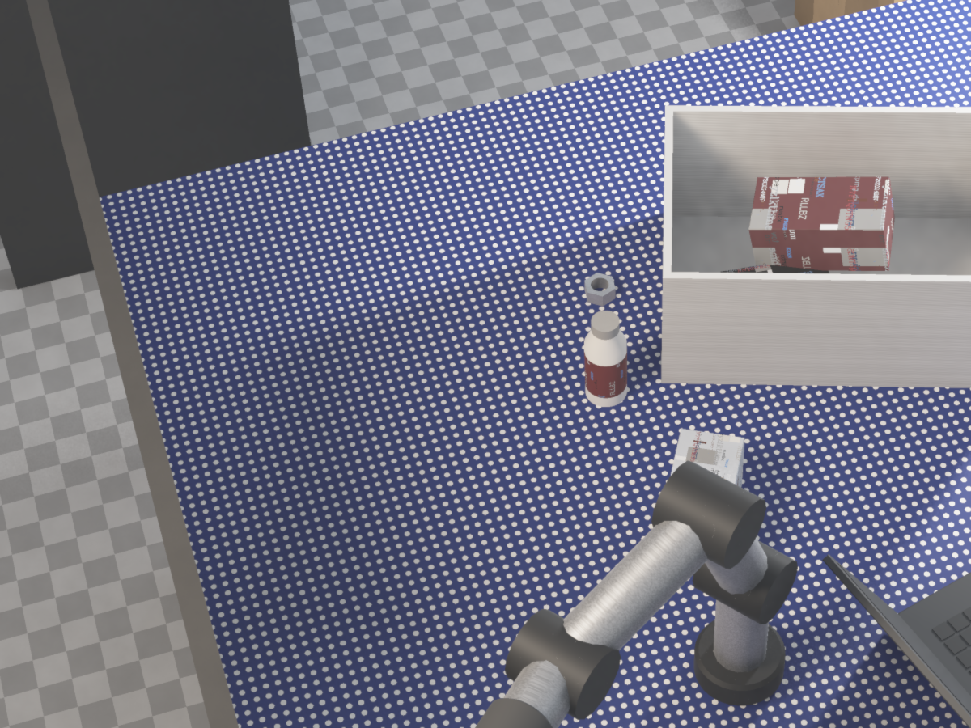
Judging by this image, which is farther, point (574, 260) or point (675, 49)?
point (675, 49)

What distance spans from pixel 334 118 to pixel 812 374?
1651 mm

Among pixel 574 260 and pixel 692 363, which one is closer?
pixel 692 363

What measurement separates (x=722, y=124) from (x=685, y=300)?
0.836 feet

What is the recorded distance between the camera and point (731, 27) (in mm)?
3947

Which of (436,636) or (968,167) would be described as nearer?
(436,636)

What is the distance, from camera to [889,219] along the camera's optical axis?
7.810 ft

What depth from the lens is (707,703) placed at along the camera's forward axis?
7.030ft

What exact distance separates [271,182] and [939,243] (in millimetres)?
790

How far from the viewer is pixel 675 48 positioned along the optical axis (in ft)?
12.86

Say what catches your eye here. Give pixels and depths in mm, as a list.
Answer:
- bottle (605, 361): 2331 mm

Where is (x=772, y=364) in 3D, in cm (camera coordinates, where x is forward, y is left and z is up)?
(237.2, -30.9, 0.0)

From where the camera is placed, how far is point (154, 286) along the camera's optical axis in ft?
8.33

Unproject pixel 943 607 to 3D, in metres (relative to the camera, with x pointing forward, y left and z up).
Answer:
(2.186, -0.455, -0.242)

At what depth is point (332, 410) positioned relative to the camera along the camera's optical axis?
2.41 m

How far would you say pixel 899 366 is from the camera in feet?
7.75

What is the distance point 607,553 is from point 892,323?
386 mm

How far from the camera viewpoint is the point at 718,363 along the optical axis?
237.6cm
